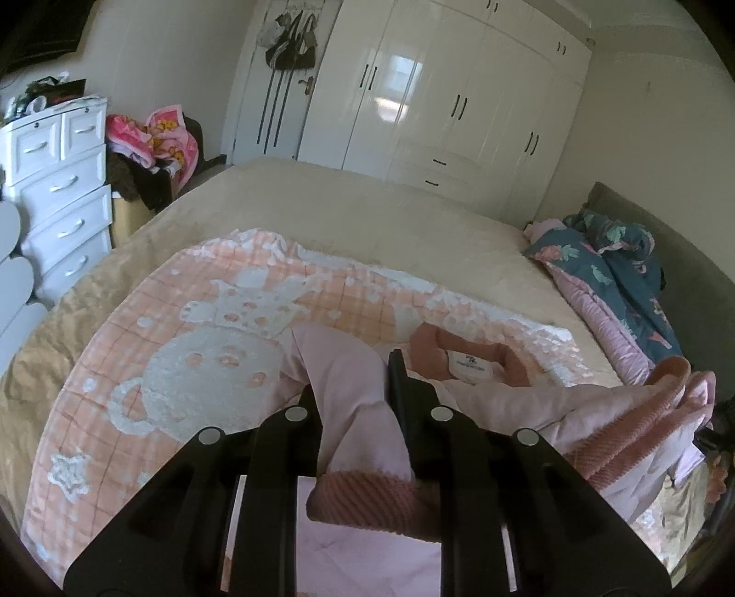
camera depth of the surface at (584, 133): 1.77 metres.
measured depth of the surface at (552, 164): 2.18 metres.
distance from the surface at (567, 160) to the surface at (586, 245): 1.76 metres.
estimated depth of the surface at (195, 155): 1.49 metres.
